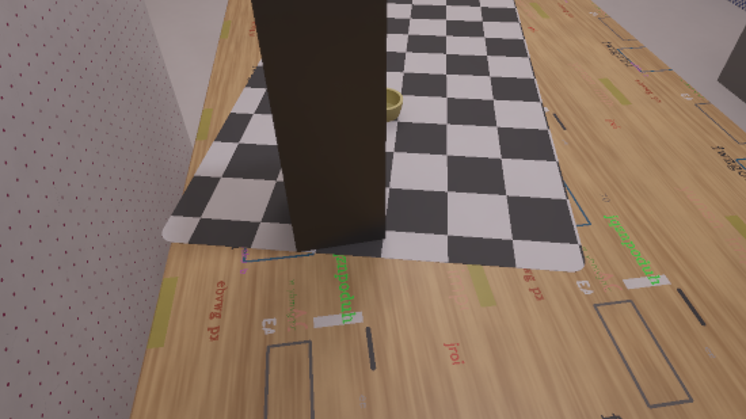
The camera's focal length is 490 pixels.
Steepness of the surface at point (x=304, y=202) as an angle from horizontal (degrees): 90
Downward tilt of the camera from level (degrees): 45
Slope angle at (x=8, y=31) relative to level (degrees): 90
